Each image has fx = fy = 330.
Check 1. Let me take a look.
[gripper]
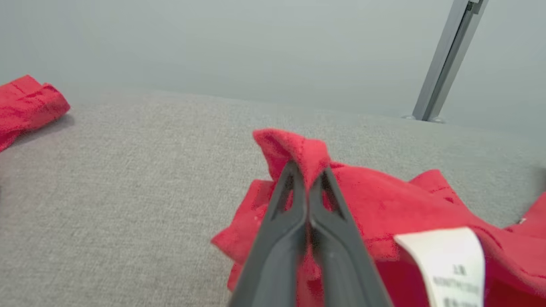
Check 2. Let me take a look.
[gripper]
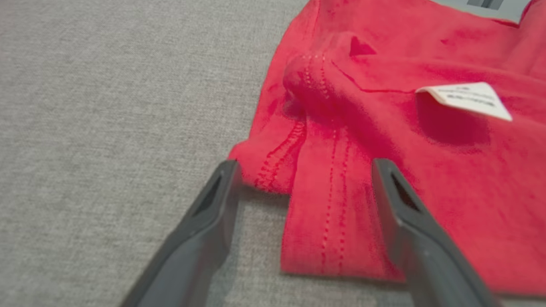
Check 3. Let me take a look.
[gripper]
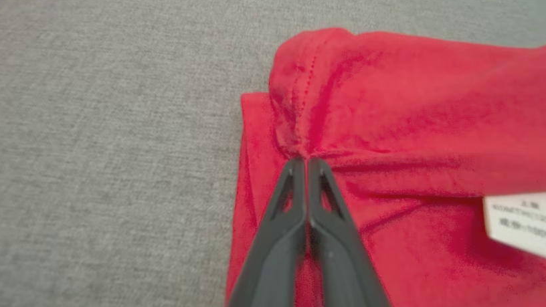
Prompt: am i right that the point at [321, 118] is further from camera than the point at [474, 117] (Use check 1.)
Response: Nope.

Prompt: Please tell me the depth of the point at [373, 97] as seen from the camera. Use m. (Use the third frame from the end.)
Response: Roughly 0.680 meters.

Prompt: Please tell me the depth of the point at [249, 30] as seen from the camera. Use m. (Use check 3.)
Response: Roughly 0.169 meters.

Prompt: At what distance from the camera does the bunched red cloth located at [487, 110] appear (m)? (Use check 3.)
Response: Roughly 0.122 meters.

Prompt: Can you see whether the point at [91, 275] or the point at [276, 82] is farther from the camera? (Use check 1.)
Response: The point at [276, 82].

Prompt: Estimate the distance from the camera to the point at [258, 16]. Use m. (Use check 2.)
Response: Roughly 0.214 meters.

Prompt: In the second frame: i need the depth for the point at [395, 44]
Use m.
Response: Roughly 0.175 meters.

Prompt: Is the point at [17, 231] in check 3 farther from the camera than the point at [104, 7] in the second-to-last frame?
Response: Nope.

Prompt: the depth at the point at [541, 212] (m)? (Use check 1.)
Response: Roughly 0.240 meters.

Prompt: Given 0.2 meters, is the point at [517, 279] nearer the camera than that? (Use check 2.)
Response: Yep.

